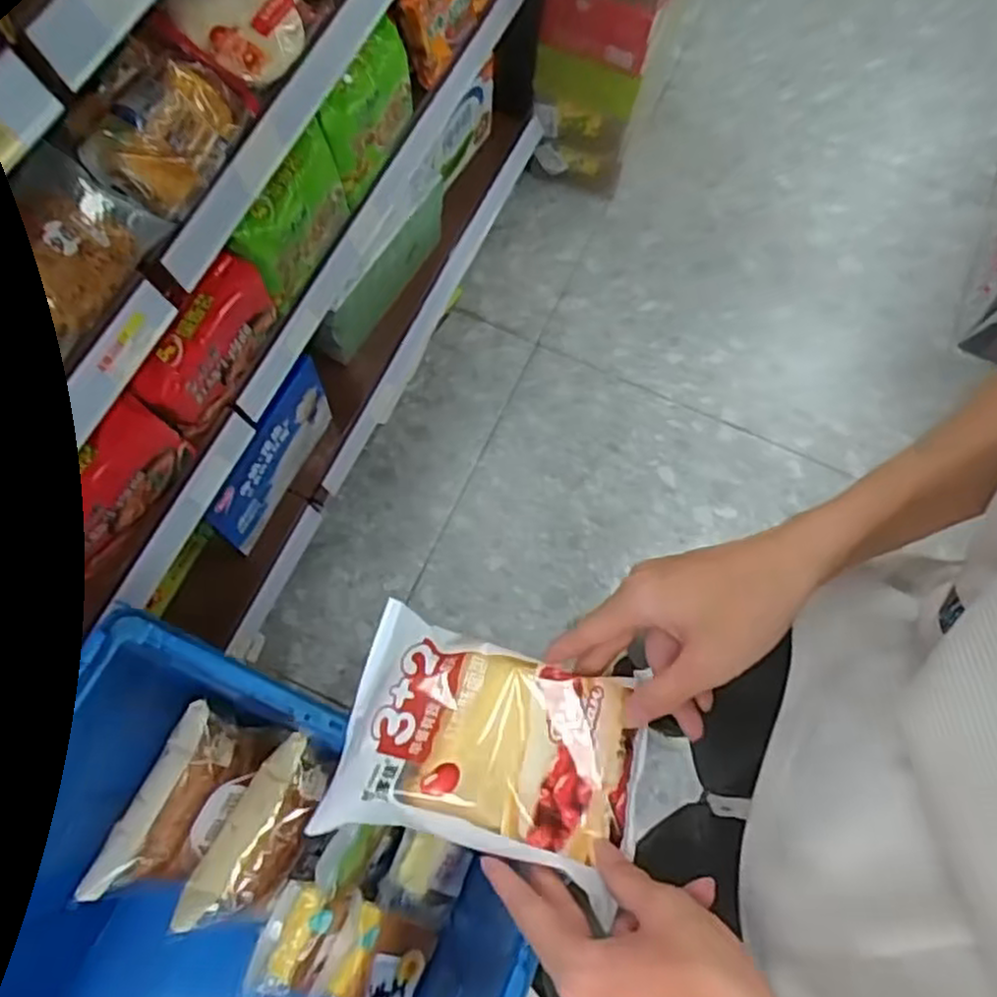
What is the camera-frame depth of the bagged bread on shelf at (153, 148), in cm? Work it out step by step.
Opposite edges: (213, 71), (119, 192)
Real span across the view ≈ 13.7 cm
Apparent span = √((213 - 119)² + (192 - 71)²) = 153 px
Focal length ≈ 740 px
Depth = focal length · real span / apparent span = 740 · 13.7 / 153 = 66.3 cm
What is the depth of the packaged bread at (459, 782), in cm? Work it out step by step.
Opposite edges: (350, 719), (634, 812)
Real span across the view ≈ 16.7 cm
Apparent span = √((634 - 350)² + (812 - 719)²) = 299 px
Depth = focal length · real span / apparent span = 740 · 16.7 / 299 = 41.3 cm
